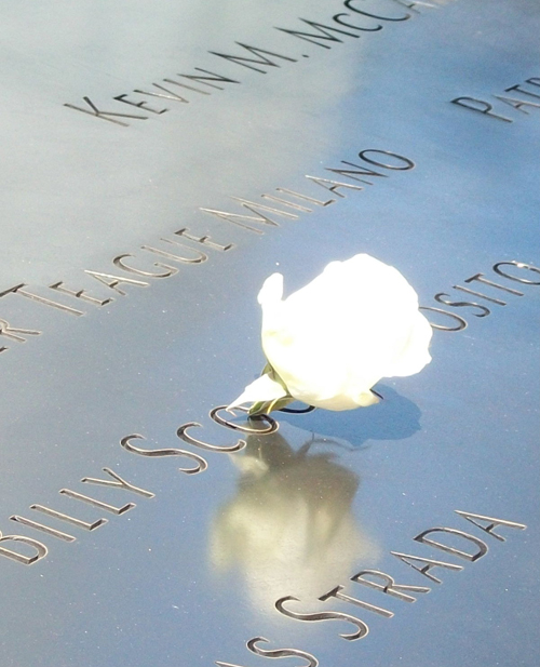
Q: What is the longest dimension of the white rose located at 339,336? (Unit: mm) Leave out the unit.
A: 81
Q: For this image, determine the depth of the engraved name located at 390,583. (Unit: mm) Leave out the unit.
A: 782
